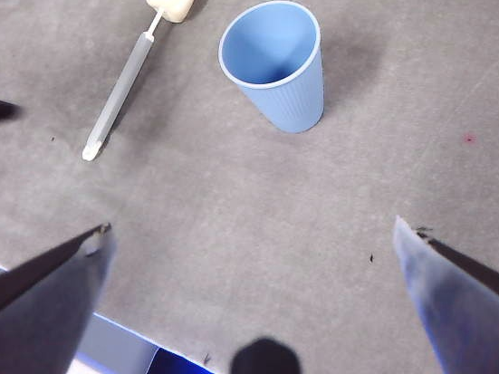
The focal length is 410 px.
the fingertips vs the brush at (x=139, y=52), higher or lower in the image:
Lower
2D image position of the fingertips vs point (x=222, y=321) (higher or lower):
Higher
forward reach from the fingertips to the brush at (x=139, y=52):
14.8in
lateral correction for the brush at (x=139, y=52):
Left
